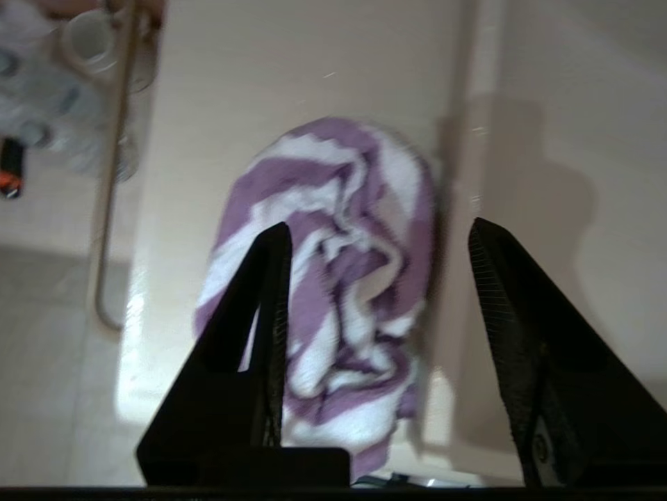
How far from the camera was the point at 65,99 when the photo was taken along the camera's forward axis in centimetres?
62.6

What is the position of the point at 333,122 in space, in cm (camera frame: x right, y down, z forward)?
(0.0, -7.4, 26.3)

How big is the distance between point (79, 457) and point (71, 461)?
0.082 feet

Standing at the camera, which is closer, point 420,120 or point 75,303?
point 420,120

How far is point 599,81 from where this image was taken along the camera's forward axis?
337 mm

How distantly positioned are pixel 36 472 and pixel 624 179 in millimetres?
1522

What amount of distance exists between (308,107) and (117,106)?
6.59 inches

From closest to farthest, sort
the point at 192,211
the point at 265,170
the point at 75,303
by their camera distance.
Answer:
the point at 265,170
the point at 192,211
the point at 75,303

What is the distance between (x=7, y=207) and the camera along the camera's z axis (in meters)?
0.787

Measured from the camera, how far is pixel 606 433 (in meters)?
0.074

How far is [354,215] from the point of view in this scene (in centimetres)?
28.2

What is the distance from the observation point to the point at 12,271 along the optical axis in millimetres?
1270

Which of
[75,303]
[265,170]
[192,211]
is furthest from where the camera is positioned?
[75,303]

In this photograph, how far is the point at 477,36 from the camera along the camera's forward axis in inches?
10.37

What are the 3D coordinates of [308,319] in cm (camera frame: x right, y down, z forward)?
(-1.4, 3.9, 25.7)

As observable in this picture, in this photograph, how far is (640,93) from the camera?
338 millimetres

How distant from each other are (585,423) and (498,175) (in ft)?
0.918

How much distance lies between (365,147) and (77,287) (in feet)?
3.950

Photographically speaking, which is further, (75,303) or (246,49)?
(75,303)

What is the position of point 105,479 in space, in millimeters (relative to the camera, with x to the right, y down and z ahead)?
(-601, 604, 1181)

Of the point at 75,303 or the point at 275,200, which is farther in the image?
the point at 75,303

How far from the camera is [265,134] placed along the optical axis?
1.081ft

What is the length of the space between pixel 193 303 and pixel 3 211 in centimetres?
66.6
